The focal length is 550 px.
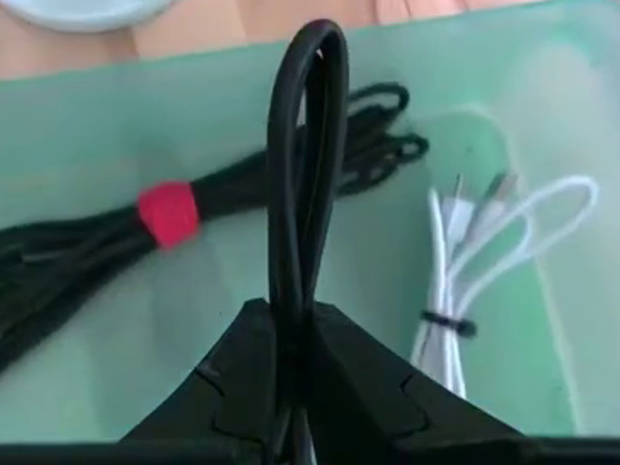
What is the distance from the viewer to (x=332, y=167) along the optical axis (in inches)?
4.26

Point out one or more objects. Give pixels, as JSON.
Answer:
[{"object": "red tie", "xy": [169, 213]}]

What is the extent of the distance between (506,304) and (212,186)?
123 mm

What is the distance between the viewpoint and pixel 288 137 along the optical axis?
0.330ft

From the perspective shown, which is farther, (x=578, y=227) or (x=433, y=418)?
(x=578, y=227)

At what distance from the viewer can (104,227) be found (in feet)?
0.59

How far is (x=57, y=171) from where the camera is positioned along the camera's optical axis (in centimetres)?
19.9

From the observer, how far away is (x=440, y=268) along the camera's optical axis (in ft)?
0.65

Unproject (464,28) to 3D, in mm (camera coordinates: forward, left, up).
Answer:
(169, -45, 60)

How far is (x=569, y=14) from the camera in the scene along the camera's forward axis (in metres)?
0.18

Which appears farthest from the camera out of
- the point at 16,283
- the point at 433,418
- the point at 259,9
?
the point at 259,9

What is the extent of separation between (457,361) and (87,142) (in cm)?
15.6

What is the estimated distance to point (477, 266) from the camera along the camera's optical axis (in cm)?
21.9

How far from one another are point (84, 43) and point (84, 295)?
0.326 ft

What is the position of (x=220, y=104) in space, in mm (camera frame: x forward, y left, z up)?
(214, 35, 50)

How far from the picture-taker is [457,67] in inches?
8.42

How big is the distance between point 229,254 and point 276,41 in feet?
0.29

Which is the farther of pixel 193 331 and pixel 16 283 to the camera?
pixel 193 331
